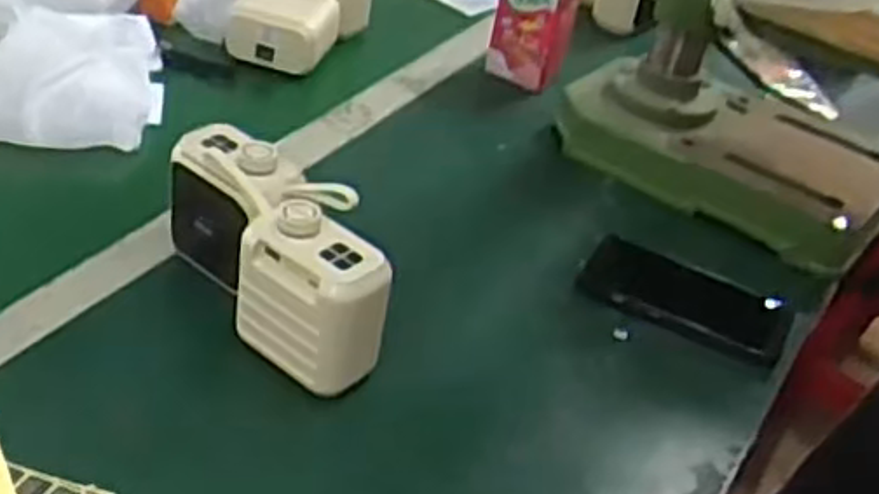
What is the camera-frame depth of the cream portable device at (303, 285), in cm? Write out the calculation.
Edge pixels: (313, 201), (314, 394)
True span parallel to the image plane ~ 11.7 cm
Apparent span = sqrt((314 - 313)**2 + (394 - 201)**2) = 193 px
Focal length ~ 1010 px
Depth = focal length * true span / apparent span = 1010 * 11.7 / 193 = 61.2 cm
